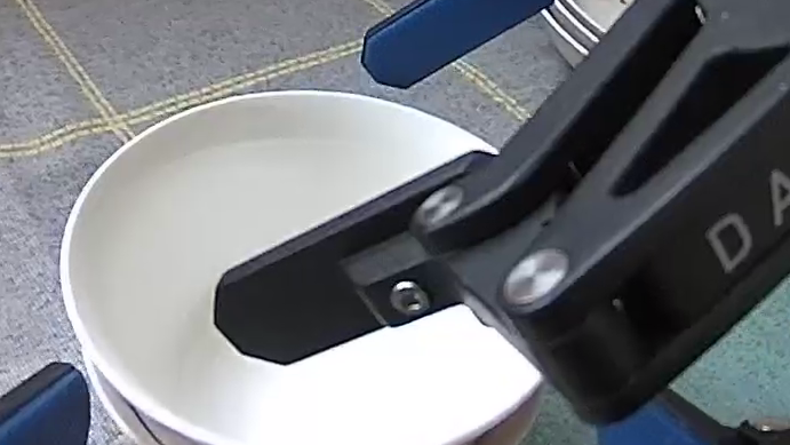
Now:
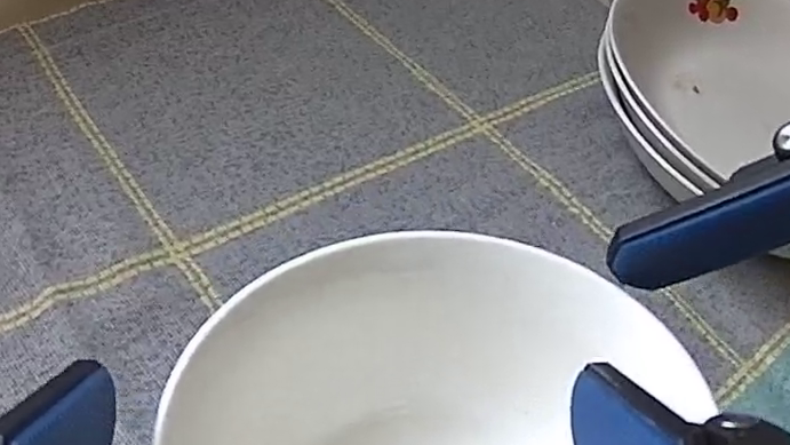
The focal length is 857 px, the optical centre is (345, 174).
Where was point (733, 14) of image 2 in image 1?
out of view
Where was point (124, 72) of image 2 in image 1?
out of view
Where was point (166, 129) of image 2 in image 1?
[114, 27]
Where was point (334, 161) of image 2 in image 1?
[269, 54]
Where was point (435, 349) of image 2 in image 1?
[327, 134]
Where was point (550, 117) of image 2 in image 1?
hidden
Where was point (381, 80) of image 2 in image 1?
out of view
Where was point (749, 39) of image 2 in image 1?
out of view
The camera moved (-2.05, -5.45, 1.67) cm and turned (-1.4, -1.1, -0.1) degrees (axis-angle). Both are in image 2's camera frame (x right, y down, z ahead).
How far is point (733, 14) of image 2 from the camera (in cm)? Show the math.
Match in image 1: out of view, so can't triangulate
Depth by eye ≈ 41.3 cm
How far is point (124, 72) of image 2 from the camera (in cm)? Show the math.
Match in image 1: out of view, so can't triangulate
Depth by eye ≈ 36.5 cm
